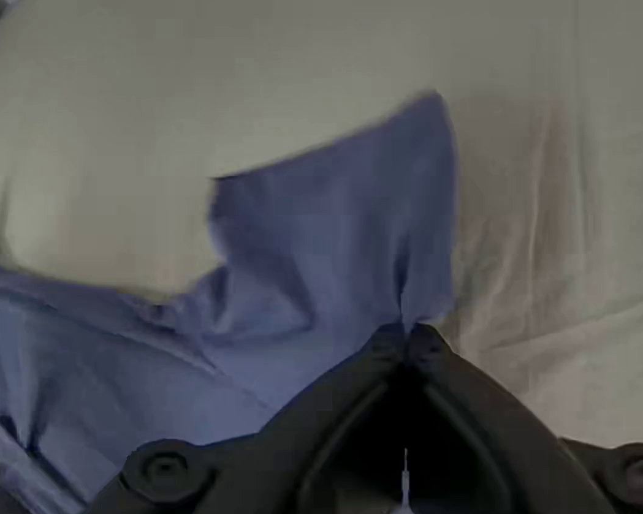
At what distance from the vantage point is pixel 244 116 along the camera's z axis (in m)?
0.267

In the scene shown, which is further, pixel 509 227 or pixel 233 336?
pixel 233 336

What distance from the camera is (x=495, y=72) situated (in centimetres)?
20.5

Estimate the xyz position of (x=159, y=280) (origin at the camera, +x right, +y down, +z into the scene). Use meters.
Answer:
(-0.130, 0.023, 0.267)

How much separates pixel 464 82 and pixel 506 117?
0.138 ft

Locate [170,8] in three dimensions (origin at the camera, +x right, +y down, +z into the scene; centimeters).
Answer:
(-21.4, -28.9, 34.5)

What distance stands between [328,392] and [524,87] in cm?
23.6

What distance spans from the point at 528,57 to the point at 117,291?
15.26 inches

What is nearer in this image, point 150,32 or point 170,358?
point 170,358

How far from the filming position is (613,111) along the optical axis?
170 mm

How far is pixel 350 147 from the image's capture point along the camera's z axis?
21.9 cm

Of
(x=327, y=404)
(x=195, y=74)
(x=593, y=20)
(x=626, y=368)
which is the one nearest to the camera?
(x=327, y=404)

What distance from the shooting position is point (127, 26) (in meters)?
0.369

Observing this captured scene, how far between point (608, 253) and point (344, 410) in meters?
0.196

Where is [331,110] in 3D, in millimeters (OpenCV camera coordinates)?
(5, -107, 242)

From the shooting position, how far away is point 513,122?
197mm

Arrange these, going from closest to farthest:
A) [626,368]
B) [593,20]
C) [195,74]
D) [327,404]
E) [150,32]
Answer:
[327,404] → [626,368] → [593,20] → [195,74] → [150,32]

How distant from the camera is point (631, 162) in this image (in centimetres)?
16.4

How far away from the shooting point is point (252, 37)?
28.4 cm

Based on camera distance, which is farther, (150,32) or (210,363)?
(150,32)

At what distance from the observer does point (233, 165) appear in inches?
10.28

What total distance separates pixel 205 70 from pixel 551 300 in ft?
1.126
